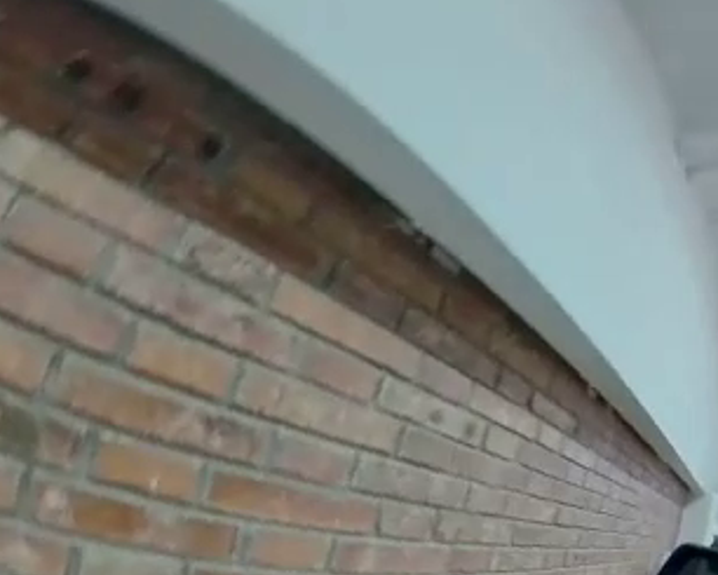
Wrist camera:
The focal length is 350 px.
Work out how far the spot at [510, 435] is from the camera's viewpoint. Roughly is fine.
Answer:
62 cm
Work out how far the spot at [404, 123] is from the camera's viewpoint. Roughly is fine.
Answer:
41 cm
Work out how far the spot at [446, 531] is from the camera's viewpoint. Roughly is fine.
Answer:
49 cm
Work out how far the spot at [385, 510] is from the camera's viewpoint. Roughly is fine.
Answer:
45 cm
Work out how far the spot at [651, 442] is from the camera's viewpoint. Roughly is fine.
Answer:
93 cm
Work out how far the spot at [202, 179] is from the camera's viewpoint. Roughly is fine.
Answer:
44 cm
